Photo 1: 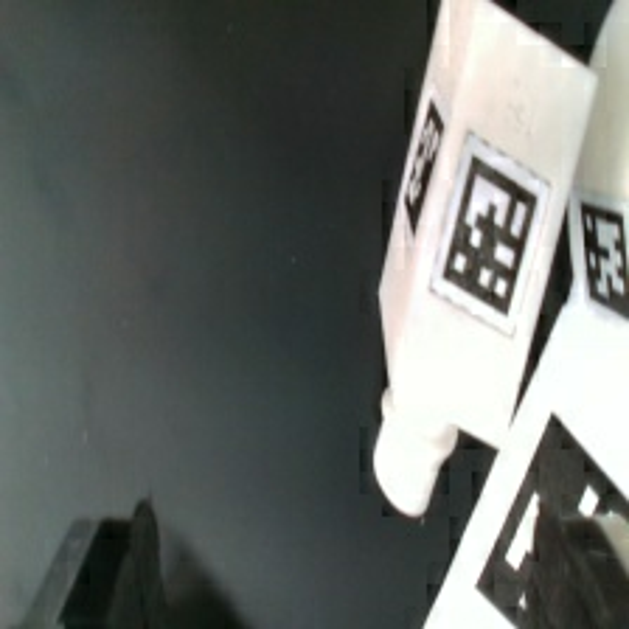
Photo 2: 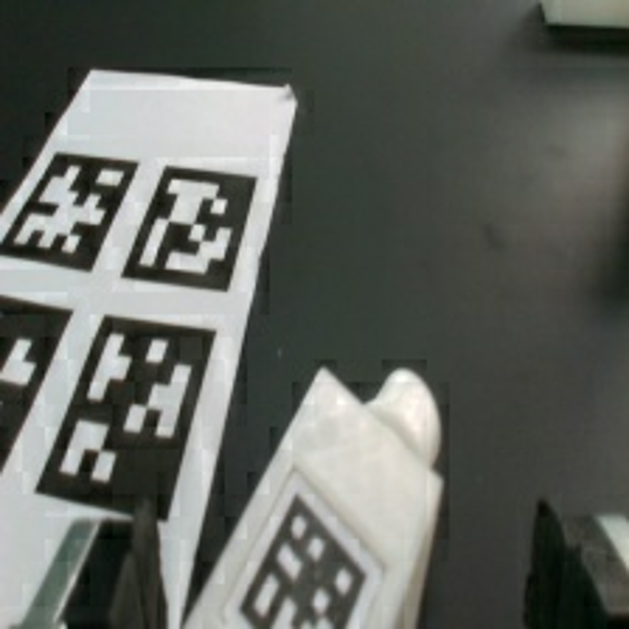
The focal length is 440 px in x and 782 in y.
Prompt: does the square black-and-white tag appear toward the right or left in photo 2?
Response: left

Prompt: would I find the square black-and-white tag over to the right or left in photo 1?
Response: right

